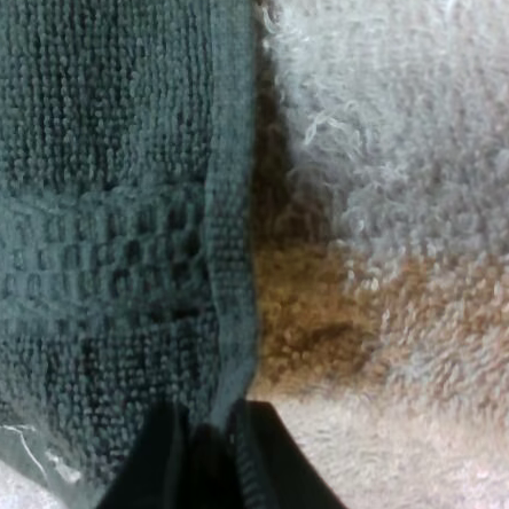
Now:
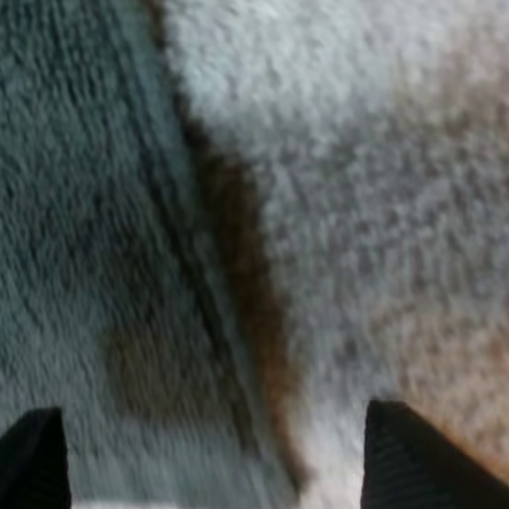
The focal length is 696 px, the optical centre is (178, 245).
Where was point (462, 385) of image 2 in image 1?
out of view
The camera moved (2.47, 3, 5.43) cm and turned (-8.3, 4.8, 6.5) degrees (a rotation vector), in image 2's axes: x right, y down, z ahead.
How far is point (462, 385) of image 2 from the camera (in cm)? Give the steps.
In image 1: out of view, so can't triangulate
Depth ≈ 11.4 cm
